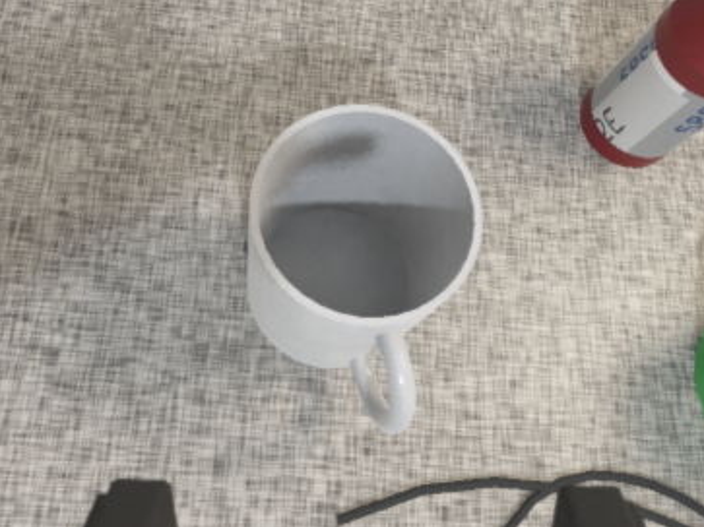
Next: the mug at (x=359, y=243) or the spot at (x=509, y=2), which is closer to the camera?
The mug at (x=359, y=243).
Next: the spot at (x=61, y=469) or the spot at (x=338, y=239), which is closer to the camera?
The spot at (x=61, y=469).
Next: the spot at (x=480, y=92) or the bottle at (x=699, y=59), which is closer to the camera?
The bottle at (x=699, y=59).
